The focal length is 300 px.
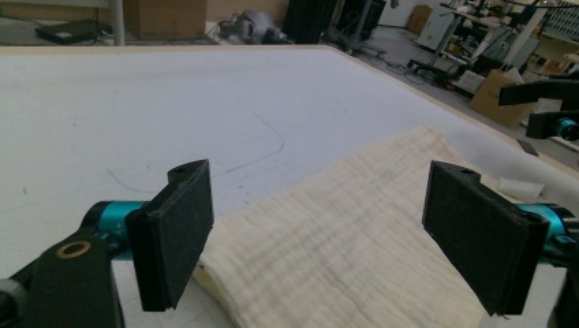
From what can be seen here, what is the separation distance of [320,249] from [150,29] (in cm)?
238.0

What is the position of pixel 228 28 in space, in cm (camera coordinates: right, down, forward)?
(-50.5, -112.4, 244.4)

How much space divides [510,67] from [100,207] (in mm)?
3833

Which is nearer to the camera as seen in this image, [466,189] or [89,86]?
[466,189]

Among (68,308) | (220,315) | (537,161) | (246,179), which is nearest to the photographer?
(68,308)

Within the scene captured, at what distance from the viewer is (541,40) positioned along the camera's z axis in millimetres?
3081

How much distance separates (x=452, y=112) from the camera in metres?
0.51

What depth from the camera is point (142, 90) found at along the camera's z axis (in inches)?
11.23

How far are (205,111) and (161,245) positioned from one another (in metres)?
0.23

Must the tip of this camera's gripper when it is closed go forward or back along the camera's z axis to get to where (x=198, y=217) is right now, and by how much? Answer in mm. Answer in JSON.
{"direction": "back", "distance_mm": 26}

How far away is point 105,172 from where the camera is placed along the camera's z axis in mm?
192

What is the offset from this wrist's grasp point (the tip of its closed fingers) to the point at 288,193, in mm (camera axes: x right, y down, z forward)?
(-10, 14, 108)

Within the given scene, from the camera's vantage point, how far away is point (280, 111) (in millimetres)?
324

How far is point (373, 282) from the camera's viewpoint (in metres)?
0.18

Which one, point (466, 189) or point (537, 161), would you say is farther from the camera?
point (537, 161)

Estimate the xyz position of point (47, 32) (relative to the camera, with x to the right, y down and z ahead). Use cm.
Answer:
(-140.2, -76.1, 170.0)

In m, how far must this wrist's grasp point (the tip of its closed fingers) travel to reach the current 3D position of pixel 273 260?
0.08

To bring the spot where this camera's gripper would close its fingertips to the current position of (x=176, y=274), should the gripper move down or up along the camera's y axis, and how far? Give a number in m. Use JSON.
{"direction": "down", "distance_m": 0.019}

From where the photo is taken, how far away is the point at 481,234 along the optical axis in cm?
7.4

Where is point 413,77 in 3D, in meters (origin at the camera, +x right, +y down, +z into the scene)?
(1.315, -0.925, 3.152)

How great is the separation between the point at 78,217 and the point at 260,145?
0.14m

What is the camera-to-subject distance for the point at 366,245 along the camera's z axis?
20.0cm

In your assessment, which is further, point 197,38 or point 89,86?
point 197,38

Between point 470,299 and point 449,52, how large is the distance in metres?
4.41

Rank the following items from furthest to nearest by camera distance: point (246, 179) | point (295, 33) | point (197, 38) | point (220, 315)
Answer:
1. point (295, 33)
2. point (197, 38)
3. point (246, 179)
4. point (220, 315)

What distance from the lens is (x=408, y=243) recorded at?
0.21 metres

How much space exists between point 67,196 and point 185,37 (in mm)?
2446
